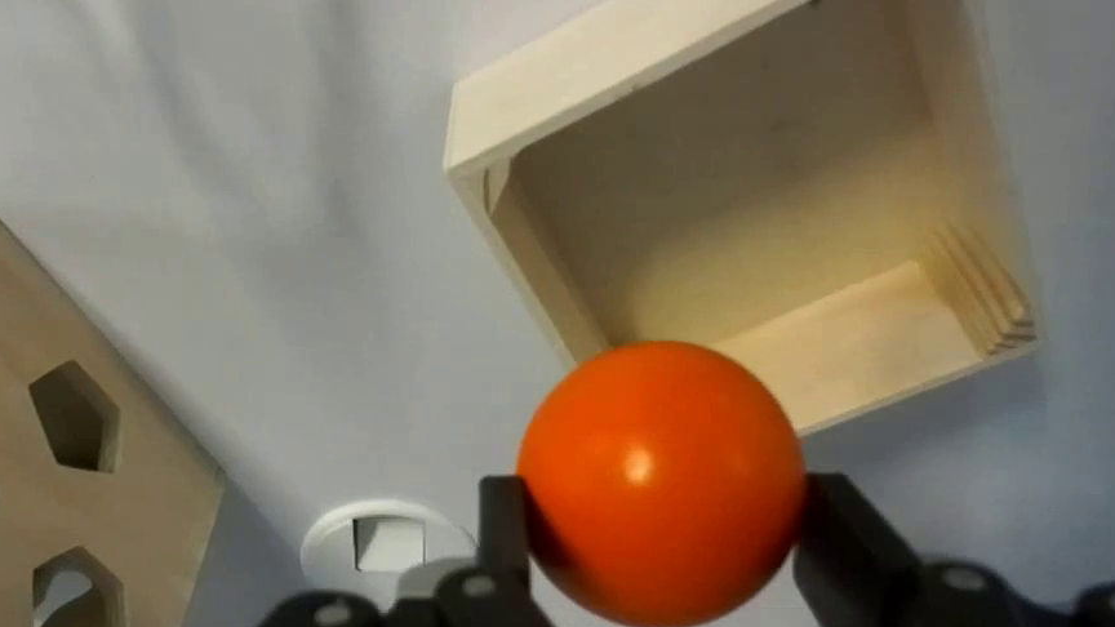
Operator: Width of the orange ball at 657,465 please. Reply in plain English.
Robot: From the image, the width of the orange ball at 657,465 is estimated at 4.8 cm.
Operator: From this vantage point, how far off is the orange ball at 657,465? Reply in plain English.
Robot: The range from the camera to the orange ball at 657,465 is 15.1 cm.
